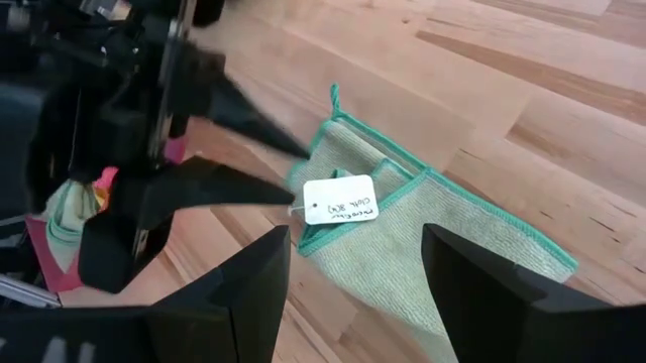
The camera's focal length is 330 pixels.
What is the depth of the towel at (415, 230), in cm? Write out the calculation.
True size ≈ 12.1 cm
Edges: (364, 302), (451, 181)
Apparent size = √((451 − 364)² + (302 − 181)²) = 149 px
Distance = focal length × true size ÷ apparent size = 330 × 12.1 ÷ 149 = 26.8 cm
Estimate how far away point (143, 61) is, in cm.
15.9
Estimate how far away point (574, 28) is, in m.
0.23
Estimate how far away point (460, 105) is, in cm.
26.3
